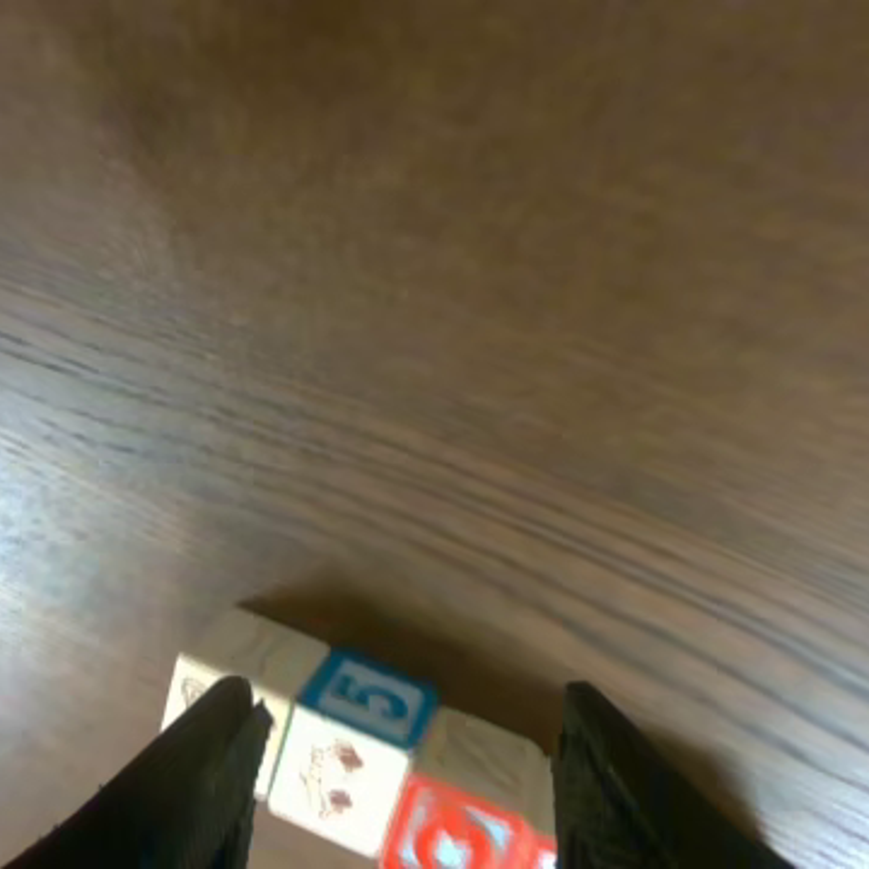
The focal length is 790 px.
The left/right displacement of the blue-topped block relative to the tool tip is 1.2 cm to the left.
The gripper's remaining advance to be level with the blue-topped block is 8.0 cm.
